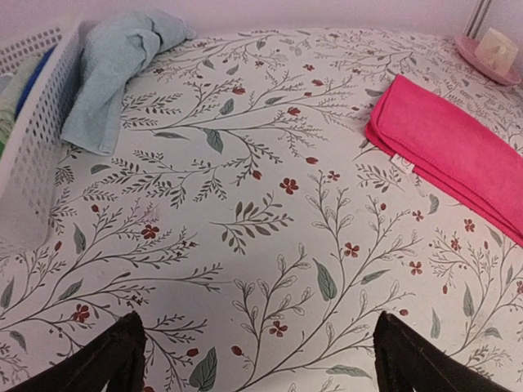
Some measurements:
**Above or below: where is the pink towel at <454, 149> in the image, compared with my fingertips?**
In the image, the pink towel at <454, 149> is above the fingertips.

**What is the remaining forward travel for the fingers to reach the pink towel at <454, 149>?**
I'd say 214 mm.

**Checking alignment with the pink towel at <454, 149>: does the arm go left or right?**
It's right for the pink towel at <454, 149>.

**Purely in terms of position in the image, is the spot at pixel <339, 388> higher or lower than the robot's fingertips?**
In the image, the spot at pixel <339, 388> appears lower than the robot's fingertips.

